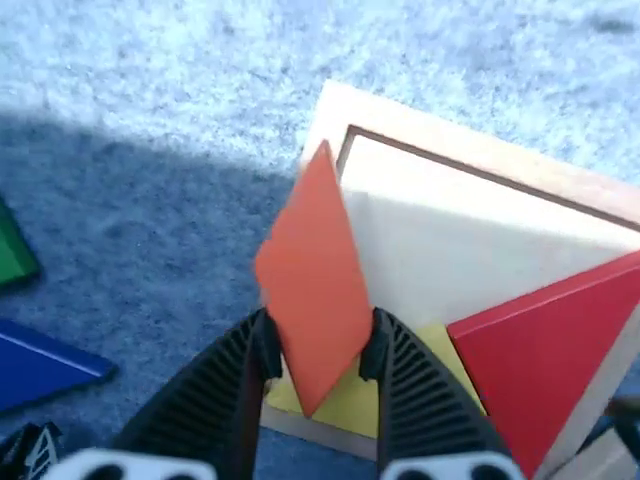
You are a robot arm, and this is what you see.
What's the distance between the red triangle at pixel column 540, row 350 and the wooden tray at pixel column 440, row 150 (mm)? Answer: 72 mm or so.
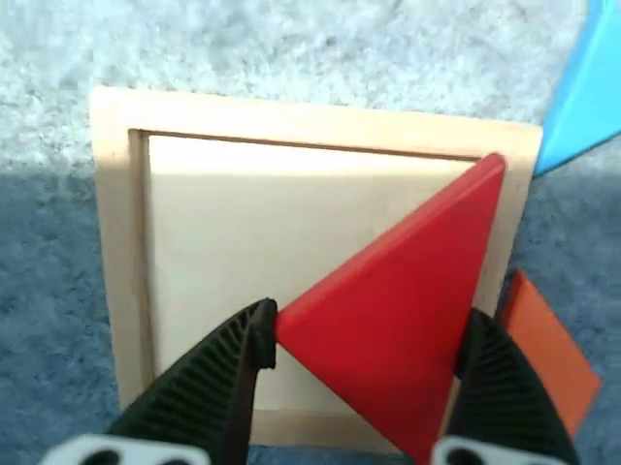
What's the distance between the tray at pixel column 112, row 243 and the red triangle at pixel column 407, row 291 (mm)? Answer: 90 mm or so.
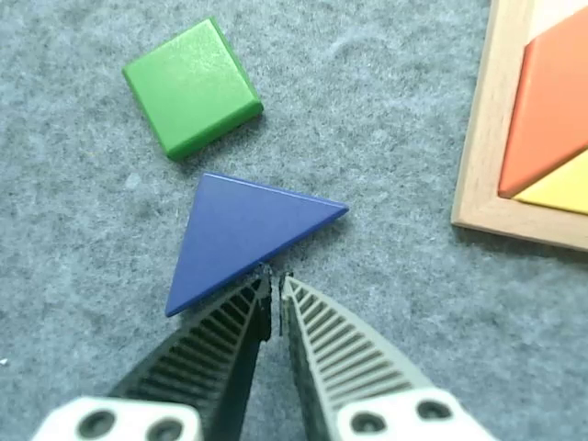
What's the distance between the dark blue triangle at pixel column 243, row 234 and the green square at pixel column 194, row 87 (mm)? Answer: 51 mm or so.
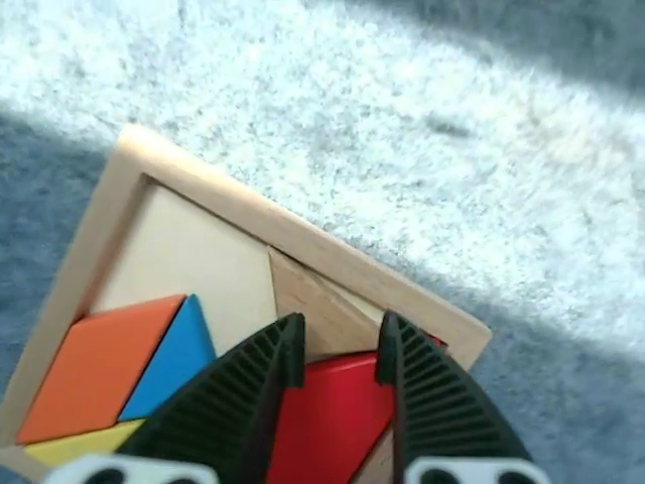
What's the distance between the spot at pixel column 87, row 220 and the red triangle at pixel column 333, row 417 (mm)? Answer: 97 mm or so.
